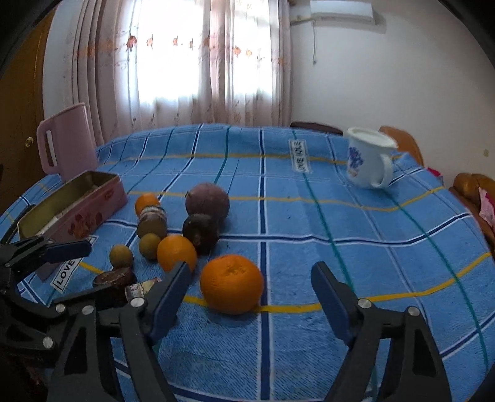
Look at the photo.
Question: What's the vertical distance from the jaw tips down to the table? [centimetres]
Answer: About 3.1 cm

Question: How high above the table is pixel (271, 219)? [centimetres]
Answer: About 0.0 cm

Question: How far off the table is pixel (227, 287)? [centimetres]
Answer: About 2.7 cm

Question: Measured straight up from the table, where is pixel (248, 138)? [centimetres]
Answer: About 4.1 cm

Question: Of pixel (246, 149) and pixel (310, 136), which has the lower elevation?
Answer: Pixel (246, 149)

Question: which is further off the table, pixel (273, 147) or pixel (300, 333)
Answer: Pixel (273, 147)

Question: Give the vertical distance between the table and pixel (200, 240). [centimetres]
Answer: About 1.5 cm

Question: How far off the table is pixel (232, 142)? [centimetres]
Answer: About 3.2 cm

